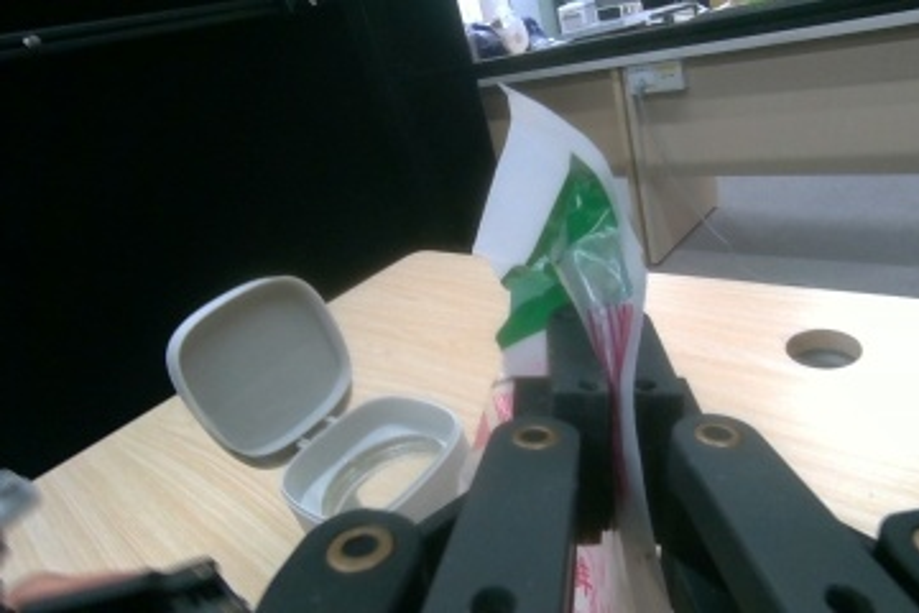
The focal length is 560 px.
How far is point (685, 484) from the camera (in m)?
0.067
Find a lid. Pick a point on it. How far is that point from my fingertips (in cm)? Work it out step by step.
Where the fingertips would meet: at (584, 339), depth ≈ 11.2 cm
Lid: at (256, 358), depth ≈ 25.5 cm
Ahead = object depth − fingertip depth = 25.5 − 11.2 = 14.3 cm
Right of the fingertips ≈ -14.0 cm
Down from the fingertips ≈ 1.8 cm
Distance = √(ahead² + right² + down²) = √(14.3² + (-14.0)² + 1.8²) = 20.1 cm
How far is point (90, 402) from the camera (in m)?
1.008
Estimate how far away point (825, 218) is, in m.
2.023
